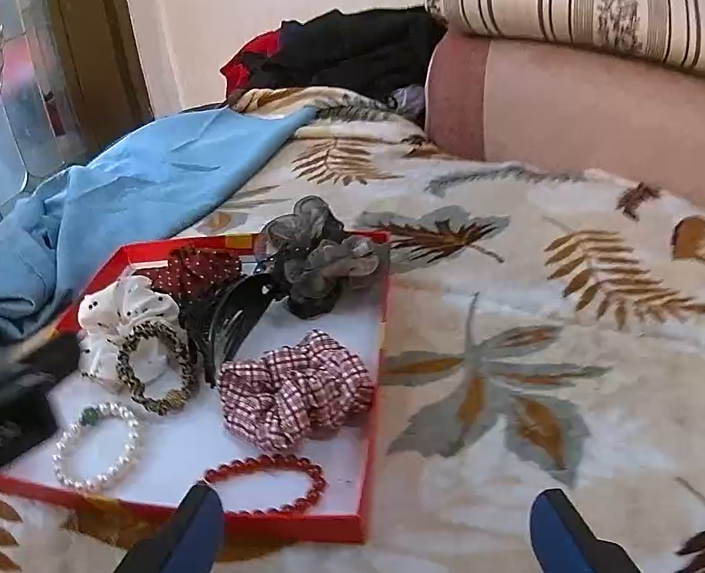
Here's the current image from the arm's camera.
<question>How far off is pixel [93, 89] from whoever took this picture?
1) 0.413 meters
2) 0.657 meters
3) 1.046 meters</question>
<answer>3) 1.046 meters</answer>
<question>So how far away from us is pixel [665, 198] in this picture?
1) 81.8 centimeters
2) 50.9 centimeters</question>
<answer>2) 50.9 centimeters</answer>
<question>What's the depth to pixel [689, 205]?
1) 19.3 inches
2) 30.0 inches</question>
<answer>1) 19.3 inches</answer>
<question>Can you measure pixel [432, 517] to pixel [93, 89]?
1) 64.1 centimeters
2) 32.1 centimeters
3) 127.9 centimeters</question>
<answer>3) 127.9 centimeters</answer>
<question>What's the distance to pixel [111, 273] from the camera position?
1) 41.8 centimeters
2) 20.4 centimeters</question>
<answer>1) 41.8 centimeters</answer>
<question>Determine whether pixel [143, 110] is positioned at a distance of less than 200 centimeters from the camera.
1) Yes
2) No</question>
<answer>1) Yes</answer>
